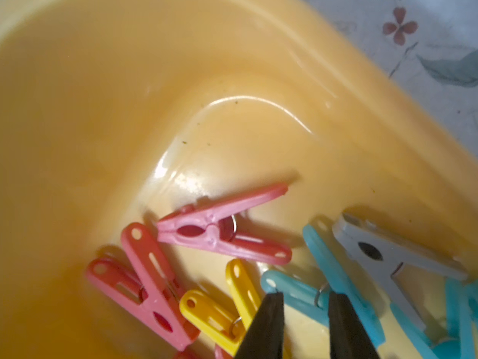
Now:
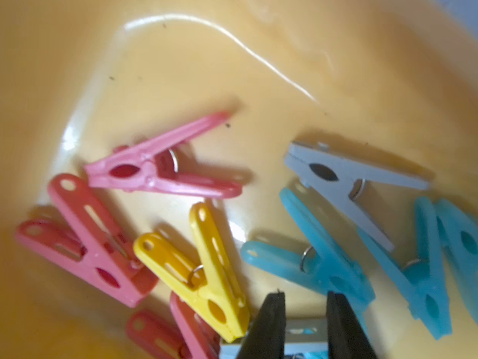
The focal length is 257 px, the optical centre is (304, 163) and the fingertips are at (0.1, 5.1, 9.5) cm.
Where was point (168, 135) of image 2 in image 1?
[233, 204]
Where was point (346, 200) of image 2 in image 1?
[387, 279]
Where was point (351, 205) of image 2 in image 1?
[391, 284]
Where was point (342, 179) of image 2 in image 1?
[386, 259]
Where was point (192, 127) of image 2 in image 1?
[256, 200]
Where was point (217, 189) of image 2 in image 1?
[270, 254]
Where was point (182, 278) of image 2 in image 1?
[224, 329]
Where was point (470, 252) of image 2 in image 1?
out of view
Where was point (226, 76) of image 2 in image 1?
[287, 151]
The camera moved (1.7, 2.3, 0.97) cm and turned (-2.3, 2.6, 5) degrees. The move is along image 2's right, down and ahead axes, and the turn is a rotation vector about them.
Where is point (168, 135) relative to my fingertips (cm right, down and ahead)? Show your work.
Match in image 1: (233, 204)
Lens distortion: small
Without the rotation = (233, 204) rotated by (2.3, -2.6, -5) degrees = (224, 201)
Parallax in y = 201 - 135 = 66 px
Pixels from centre = 201 - 163 = 38 px
Depth = (focal length · move down - pixels from centre · move ahead) / parallax = (257 · 2.3 - 38 · 0.97) / 66 = (591.1 - 36.86) / 66 = 554.24 / 66 = 8.4 cm
Right of the camera = (x - centre x) · depth / focal length = (168 - 304) · 8.4 / 257 = -4.4 cm
Down from the camera = (y - centre y) · depth / focal length = (135 - 163) · 8.4 / 257 = -0.9 cm
Offset = (right, down, depth) - fingertips = (-4.4, -0.9, 8.4) - (0.1, 5.1, 9.5) = (-4.5, -6.0, -1.1) cm
If I closed now, would that point be between the fingertips? no
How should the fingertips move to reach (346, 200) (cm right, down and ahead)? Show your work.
Match in image 1: (387, 279)
Lens distortion: small, but non-square pixels can throw off triangulation
Depth ≈ 9.6 cm
Right of the camera = (x - centre x) · depth / focal length = (346 - 304) · 9.6 / 257 = 1.6 cm
Down from the camera = (y - centre y) · depth / focal length = (200 - 163) · 9.6 / 257 = 1.4 cm
Offset = (right, down, depth) - fingertips = (1.6, 1.4, 9.6) - (0.1, 5.1, 9.5) = (1.5, -3.7, 0.1) cm
If I closed now, would that point be between the fingertips? no
